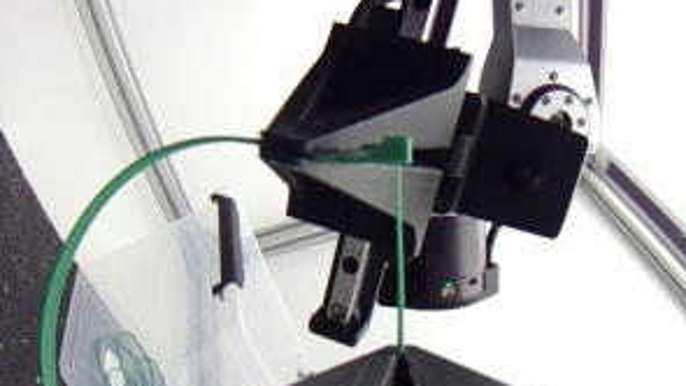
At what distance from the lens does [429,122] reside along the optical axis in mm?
149

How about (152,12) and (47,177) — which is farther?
(152,12)

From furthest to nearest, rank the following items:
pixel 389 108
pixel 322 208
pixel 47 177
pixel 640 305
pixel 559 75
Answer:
pixel 640 305, pixel 47 177, pixel 559 75, pixel 322 208, pixel 389 108

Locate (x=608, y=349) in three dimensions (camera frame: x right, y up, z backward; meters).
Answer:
(0.375, -0.224, -0.663)

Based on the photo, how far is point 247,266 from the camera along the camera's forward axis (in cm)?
55.0

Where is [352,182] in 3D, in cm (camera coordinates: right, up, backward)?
(0.2, 0.2, -12.5)

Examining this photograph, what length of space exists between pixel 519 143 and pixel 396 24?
6.4 centimetres

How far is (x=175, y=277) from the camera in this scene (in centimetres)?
43.7

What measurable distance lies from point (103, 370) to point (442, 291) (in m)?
0.356

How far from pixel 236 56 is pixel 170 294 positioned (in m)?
0.465

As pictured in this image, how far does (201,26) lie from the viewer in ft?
2.478

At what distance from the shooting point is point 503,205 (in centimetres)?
19.6

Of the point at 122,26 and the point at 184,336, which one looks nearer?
the point at 184,336

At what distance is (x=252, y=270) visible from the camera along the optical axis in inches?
21.87

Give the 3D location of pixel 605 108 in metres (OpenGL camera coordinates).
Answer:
(0.481, 0.163, -0.885)

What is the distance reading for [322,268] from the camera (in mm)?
936

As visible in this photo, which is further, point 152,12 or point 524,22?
point 152,12

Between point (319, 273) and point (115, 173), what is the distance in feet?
1.322

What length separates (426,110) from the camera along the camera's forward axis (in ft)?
0.479

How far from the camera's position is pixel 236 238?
41.6 centimetres

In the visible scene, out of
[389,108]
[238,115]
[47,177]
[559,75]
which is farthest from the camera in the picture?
[238,115]

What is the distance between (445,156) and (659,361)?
2.134 feet

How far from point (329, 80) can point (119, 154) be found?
2.159 ft
